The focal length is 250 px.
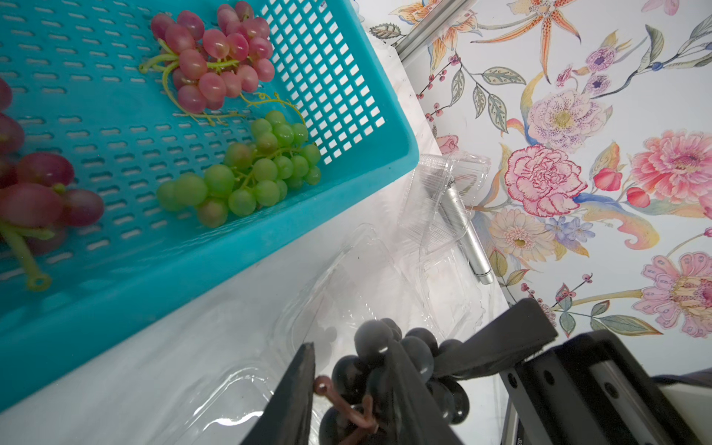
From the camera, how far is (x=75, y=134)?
149 mm

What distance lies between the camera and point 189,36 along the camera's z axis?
18.5cm

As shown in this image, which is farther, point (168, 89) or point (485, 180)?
point (485, 180)

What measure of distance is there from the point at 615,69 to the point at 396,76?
1.290 ft

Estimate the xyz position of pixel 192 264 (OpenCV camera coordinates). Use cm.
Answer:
(-5.1, 1.4, 8.0)

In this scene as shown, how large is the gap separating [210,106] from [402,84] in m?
0.475

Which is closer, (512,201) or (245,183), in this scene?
(245,183)

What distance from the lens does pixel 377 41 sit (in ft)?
1.816

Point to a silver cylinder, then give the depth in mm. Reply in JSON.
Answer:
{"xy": [465, 239], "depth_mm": 480}

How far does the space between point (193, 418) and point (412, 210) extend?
0.345 meters

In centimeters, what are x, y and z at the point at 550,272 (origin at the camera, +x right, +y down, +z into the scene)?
(45.3, 11.8, 57.2)

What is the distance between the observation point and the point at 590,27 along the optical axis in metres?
0.454

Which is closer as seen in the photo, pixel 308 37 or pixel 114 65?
pixel 114 65

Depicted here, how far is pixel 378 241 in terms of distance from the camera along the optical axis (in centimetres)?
31.9

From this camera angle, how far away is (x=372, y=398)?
0.301 feet

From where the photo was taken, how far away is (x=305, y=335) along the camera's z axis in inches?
8.29

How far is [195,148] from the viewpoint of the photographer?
196mm

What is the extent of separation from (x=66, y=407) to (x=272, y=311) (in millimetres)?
108
